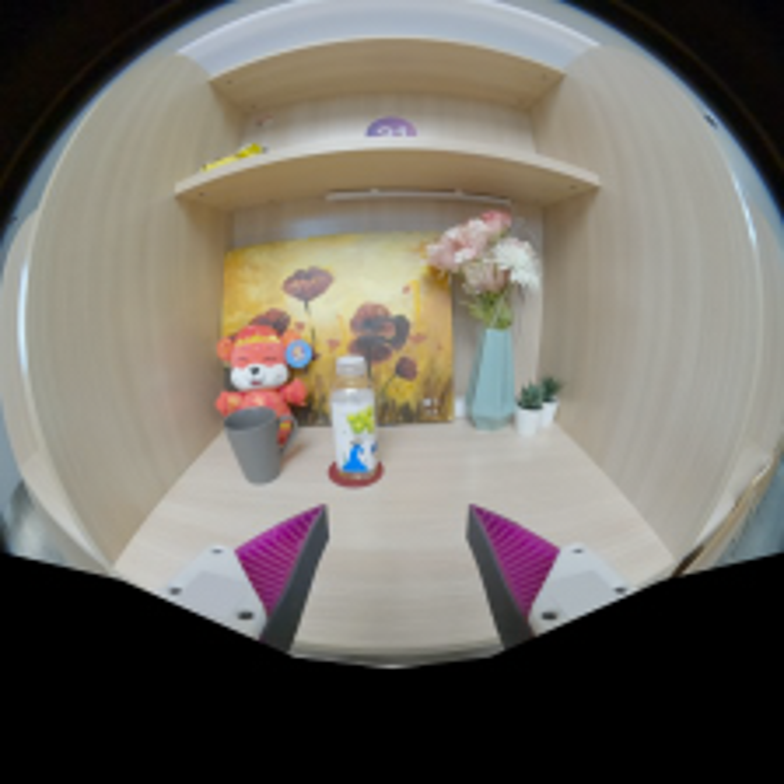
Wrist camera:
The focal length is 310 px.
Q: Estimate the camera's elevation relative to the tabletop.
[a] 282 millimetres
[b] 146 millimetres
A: a
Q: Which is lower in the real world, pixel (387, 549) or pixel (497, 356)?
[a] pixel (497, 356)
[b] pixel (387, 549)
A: b
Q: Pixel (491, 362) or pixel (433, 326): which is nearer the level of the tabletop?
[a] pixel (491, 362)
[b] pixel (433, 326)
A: a
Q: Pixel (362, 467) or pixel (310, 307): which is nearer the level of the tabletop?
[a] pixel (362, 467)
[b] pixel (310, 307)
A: a
